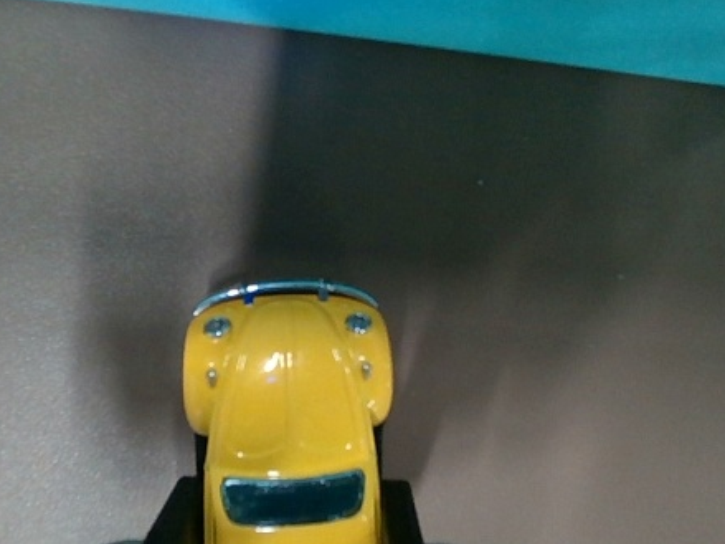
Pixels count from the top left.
1. Depth of point column 174, row 338 from the viewer?
16.1 centimetres
2. Depth of point column 659, row 286 from the viewer?
17.9 centimetres
3. Depth of point column 403, row 37 from the viewer?
15.1 centimetres
4. Depth of point column 621, row 106 from the viewer?
17.0 centimetres
